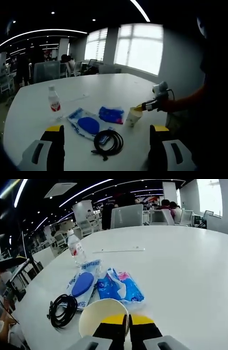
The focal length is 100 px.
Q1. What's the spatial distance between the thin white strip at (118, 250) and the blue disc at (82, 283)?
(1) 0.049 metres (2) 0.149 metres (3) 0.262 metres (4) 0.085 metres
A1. 3

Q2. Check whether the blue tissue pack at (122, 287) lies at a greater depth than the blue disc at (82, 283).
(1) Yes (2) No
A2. 2

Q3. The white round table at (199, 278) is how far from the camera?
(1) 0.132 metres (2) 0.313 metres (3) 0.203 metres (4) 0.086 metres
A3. 3

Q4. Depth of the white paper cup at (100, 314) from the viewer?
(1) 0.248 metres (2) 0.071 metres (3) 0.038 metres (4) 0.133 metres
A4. 4

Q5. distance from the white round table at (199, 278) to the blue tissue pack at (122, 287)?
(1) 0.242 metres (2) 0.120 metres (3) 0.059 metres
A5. 1

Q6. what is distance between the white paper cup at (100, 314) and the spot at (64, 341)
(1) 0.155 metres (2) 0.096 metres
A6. 1

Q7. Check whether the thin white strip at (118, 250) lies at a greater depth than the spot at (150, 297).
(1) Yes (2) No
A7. 1

